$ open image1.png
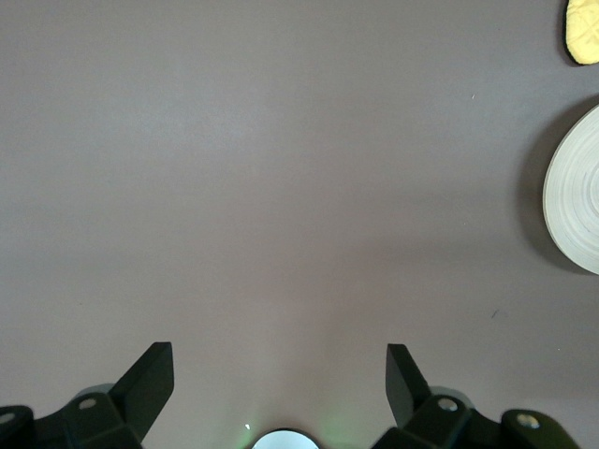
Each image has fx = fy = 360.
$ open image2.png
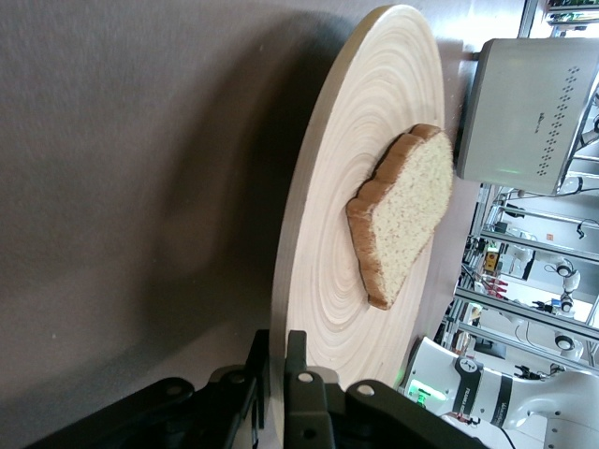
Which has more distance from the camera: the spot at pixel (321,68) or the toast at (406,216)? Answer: the toast at (406,216)
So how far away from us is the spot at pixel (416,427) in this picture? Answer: roughly 93 millimeters
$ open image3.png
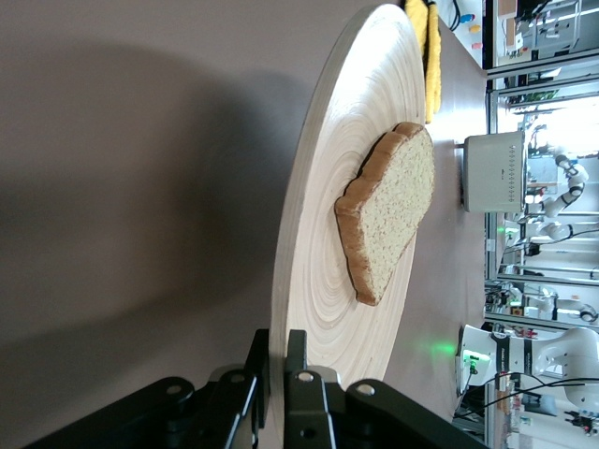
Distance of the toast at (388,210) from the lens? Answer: roughly 281 millimeters
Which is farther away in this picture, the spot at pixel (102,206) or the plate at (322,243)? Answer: the plate at (322,243)
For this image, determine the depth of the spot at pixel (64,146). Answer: roughly 182 millimeters
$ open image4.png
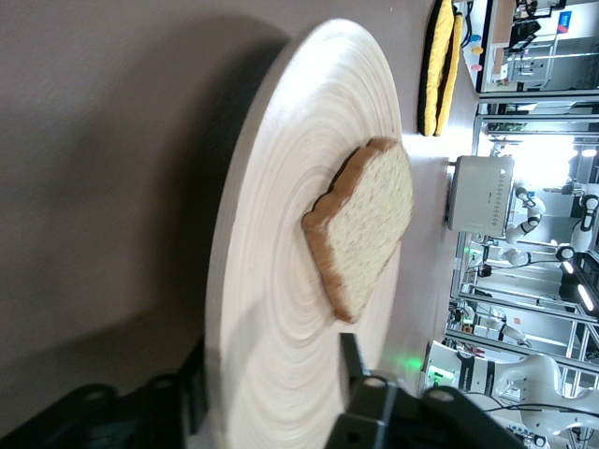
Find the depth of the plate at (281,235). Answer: roughly 198 millimeters
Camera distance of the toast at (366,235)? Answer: roughly 279 millimeters
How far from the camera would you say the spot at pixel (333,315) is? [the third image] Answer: roughly 265 millimeters
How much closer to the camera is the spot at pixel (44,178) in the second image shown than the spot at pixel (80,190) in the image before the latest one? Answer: 87 millimeters
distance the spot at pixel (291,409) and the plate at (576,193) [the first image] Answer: roughly 627 millimeters
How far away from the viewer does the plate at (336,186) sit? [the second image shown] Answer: roughly 218 millimeters
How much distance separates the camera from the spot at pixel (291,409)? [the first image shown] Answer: roughly 703 millimeters
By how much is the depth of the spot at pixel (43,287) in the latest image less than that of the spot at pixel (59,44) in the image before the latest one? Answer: 59 millimeters
